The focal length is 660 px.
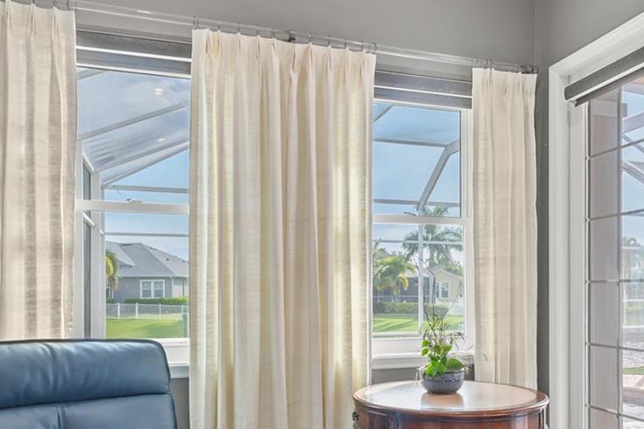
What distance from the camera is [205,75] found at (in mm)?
3104

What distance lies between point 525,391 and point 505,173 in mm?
1243

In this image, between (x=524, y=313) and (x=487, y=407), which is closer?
(x=487, y=407)

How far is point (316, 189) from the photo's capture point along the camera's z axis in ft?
10.3

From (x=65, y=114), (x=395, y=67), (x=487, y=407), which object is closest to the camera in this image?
(x=487, y=407)

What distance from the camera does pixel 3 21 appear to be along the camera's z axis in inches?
114

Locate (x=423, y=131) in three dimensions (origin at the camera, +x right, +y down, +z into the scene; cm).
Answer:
(56, -43, 361)

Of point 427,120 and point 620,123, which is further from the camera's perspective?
point 427,120

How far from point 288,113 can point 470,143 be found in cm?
101

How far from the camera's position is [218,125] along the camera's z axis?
307 cm

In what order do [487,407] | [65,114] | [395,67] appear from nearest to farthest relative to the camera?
[487,407]
[65,114]
[395,67]

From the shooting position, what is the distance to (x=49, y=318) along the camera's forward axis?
2.80m

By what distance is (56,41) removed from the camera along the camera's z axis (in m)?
2.96

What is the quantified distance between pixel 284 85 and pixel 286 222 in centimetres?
64

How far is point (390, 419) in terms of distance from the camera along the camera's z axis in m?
2.30

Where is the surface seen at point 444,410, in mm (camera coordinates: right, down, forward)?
(432, 688, 2217)

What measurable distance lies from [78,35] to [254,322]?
145 cm

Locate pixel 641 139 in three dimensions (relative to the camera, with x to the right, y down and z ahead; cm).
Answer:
(143, -33, 289)

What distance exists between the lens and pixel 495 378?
127 inches

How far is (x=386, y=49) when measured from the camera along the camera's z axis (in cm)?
342

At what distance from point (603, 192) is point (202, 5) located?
2067 mm

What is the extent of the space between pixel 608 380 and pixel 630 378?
0.54ft

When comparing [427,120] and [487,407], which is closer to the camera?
[487,407]
